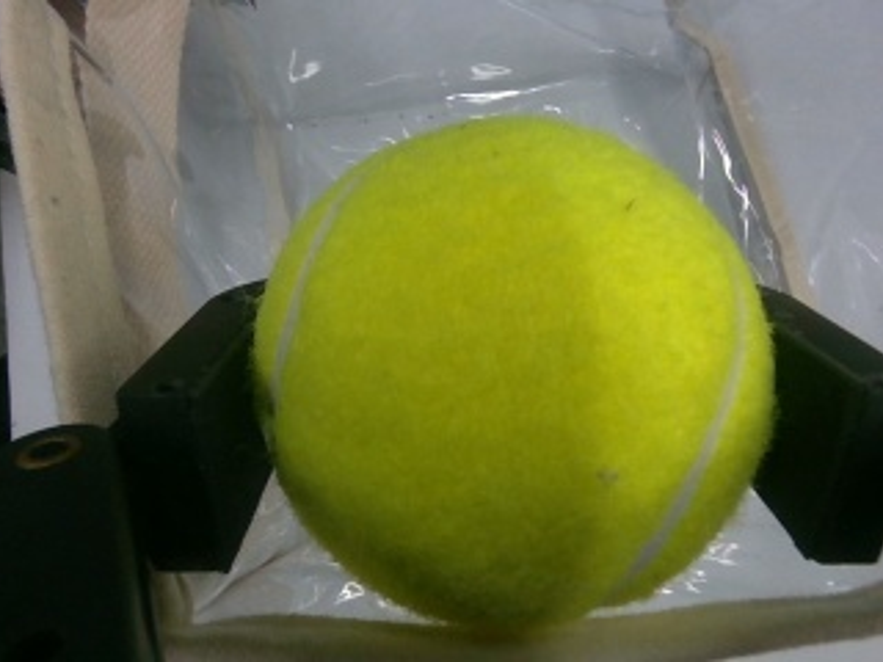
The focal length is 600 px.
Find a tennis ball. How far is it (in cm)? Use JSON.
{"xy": [514, 362], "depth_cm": 6.8}
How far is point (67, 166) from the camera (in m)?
0.09
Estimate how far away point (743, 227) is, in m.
0.30
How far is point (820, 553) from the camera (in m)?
0.08
